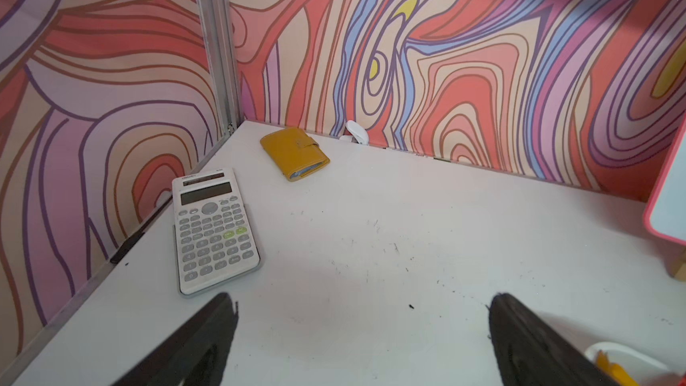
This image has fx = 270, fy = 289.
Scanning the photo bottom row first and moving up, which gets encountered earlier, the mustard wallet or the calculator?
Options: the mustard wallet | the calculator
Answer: the calculator
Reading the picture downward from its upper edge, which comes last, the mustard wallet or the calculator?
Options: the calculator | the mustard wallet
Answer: the calculator
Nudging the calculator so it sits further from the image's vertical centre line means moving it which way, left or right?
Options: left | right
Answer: left
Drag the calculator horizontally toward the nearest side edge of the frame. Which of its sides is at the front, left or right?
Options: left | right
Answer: left
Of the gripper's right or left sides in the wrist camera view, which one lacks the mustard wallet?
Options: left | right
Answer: right
